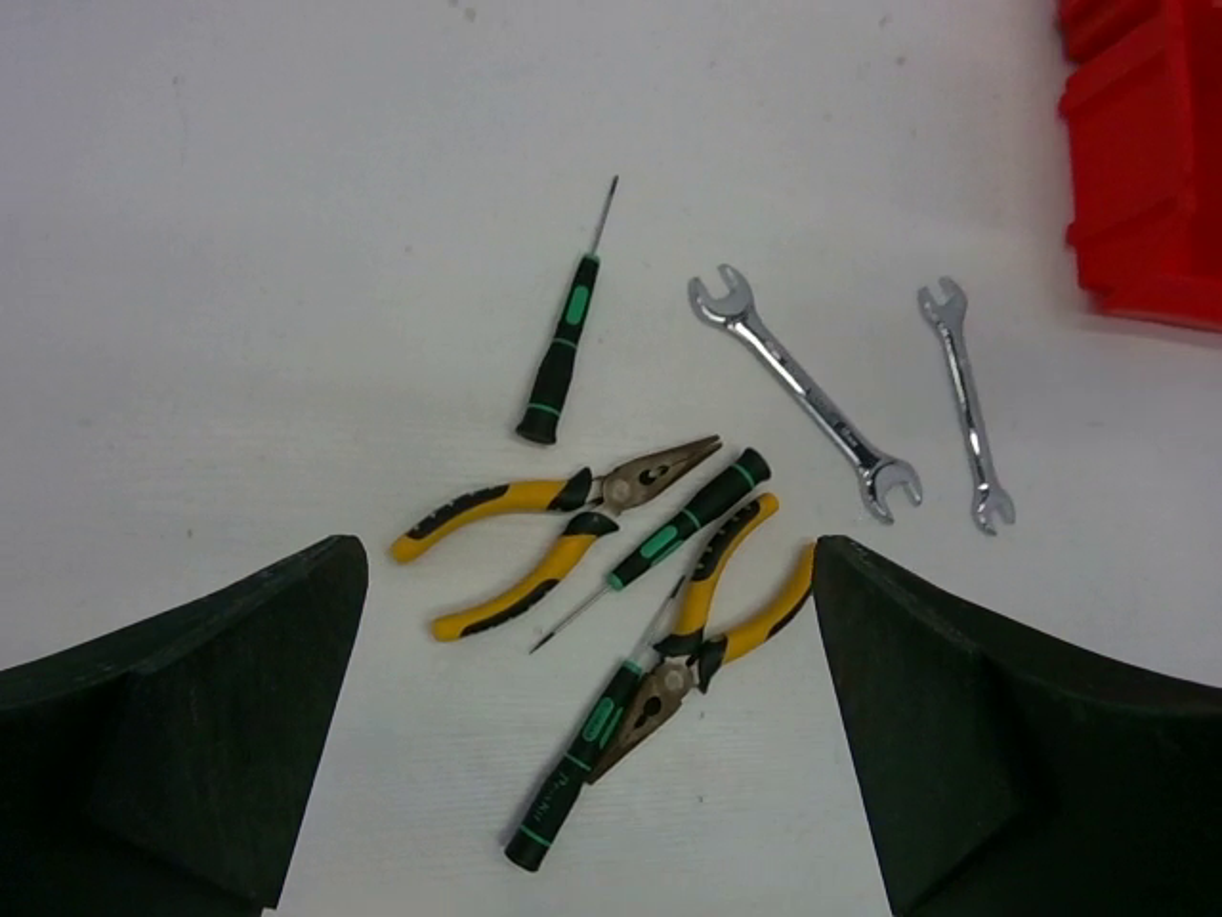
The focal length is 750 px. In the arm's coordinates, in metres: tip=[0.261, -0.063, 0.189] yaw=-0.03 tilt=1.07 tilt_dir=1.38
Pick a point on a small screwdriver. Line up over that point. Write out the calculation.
Small screwdriver: pixel (554, 377)
Going straight down, the gripper lands at: (483, 574)
Offset right in the image: about 0.030 m
Offset up in the image: about 0.091 m
Image right, in the arm's axes = (cos(yaw), sin(yaw)) = (cos(-0.03), sin(-0.03)) = (1.000, -0.030)
Image up, in the arm's axes = (-sin(yaw), cos(yaw)) = (0.030, 1.000)
Move = offset right * image right + offset up * image up = 0.030 * (1.000, -0.030) + 0.091 * (0.030, 1.000) = (0.033, 0.090) m
Goal = tip + move = (0.261, -0.063) + (0.033, 0.090) = (0.294, 0.027) m
Length of the move = sqrt(0.033^2 + 0.090^2) = 0.096 m
Already lined up (within 0.02 m)? 0.096 >= 0.02, so no
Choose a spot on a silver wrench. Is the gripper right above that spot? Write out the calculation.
Silver wrench: pixel (881, 472)
Going straight down, the gripper lands at: (483, 574)
Offset right in the image: about 0.211 m
Offset up in the image: about 0.054 m
Image right, in the arm's axes = (cos(yaw), sin(yaw)) = (cos(-0.03), sin(-0.03)) = (1.000, -0.030)
Image up, in the arm's axes = (-sin(yaw), cos(yaw)) = (0.030, 1.000)
Move = offset right * image right + offset up * image up = 0.211 * (1.000, -0.030) + 0.054 * (0.030, 1.000) = (0.213, 0.048) m
Goal = tip + move = (0.261, -0.063) + (0.213, 0.048) = (0.474, -0.015) m
Length of the move = sqrt(0.213^2 + 0.048^2) = 0.218 m
Lined up (within 0.02 m)? 0.218 >= 0.02, so no
